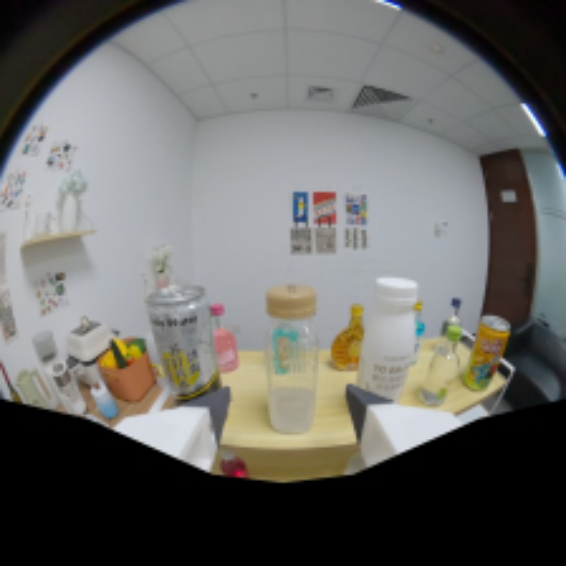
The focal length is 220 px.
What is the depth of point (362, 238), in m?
1.933
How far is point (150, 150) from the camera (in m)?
1.083
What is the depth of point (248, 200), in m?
1.890
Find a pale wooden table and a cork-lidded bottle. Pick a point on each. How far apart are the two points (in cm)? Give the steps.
Pale wooden table: at (253, 380), depth ~ 27.8 cm
Cork-lidded bottle: at (291, 357), depth ~ 16.3 cm
Offset across the image ~ 8.7 cm
Depth offset = 27.8 - 16.3 = 11.5 cm
Distance = sqrt(offset across the image**2 + depth offset**2) = sqrt(8.7**2 + 11.5**2) = 14.4 cm
